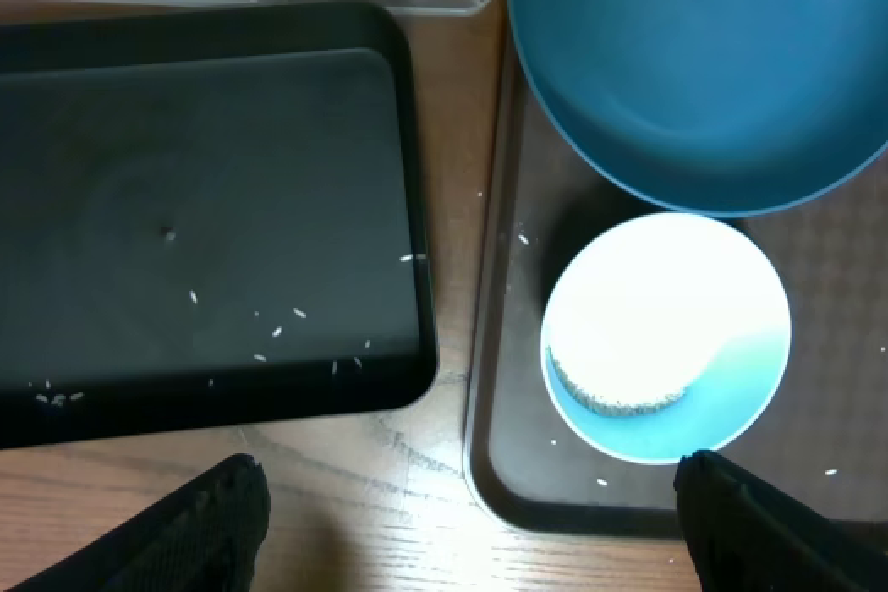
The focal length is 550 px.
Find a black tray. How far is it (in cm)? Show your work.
Position in the image: (171, 153)
Edges: (152, 17), (181, 427)
Size in the image = √((181 − 152)² + (427 − 17)²) = 411 px
Real size ≈ 20.4 cm
Distance from the camera = focal length × real size / size in the image = 550 × 20.4 / 411 = 27.3 cm
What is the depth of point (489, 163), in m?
0.287
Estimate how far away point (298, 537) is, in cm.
31.4
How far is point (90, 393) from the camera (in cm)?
29.4
